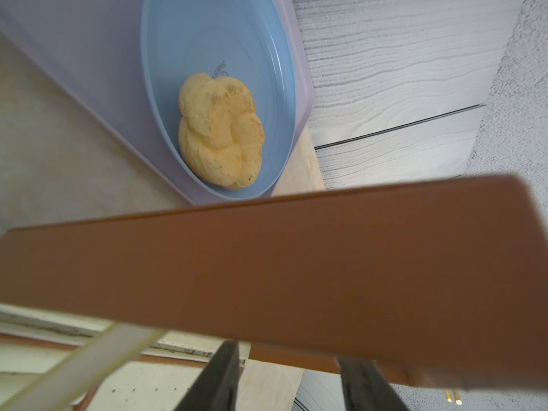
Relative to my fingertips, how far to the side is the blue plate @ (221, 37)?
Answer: 2.3 in to the left
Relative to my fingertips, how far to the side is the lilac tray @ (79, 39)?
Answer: 4.8 in to the left
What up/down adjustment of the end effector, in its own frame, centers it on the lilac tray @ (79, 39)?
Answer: 4.5 in up
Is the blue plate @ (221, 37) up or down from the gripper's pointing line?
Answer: Up
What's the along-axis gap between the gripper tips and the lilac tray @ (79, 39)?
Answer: Roughly 4.2 in
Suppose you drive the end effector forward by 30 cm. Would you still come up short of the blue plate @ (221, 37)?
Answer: No
